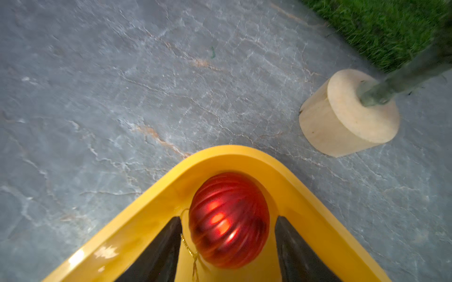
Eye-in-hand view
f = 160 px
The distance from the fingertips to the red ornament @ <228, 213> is 0.010 m.
